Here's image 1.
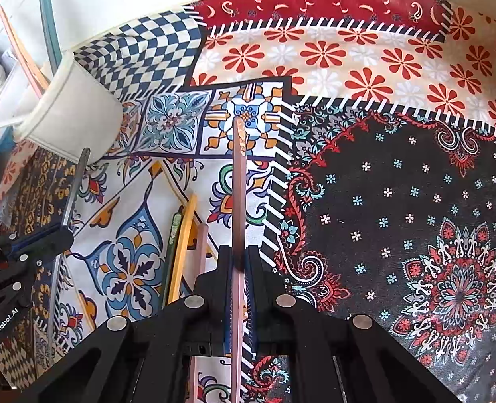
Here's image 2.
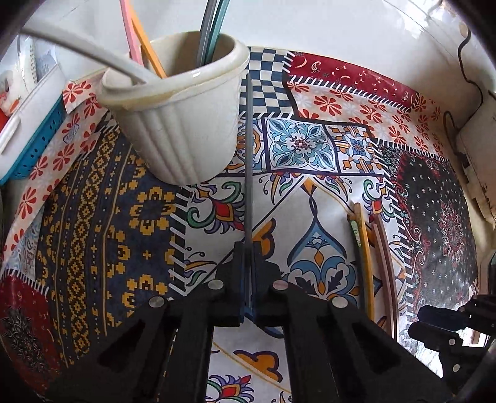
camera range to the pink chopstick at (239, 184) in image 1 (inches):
4.9
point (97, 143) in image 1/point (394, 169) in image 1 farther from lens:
point (97, 143) in image 1
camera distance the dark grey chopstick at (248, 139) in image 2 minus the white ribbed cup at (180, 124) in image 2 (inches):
3.2
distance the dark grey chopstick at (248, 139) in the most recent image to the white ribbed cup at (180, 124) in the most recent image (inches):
3.6
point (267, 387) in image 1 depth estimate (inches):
5.1
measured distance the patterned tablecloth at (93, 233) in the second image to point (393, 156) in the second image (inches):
13.0
